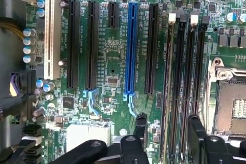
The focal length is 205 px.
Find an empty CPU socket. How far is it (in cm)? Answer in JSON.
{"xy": [243, 102], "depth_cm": 20.9}
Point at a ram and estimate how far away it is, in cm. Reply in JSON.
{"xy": [167, 93], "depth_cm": 21.1}
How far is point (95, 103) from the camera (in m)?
0.219
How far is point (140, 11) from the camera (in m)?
0.208
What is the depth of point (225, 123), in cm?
21.1
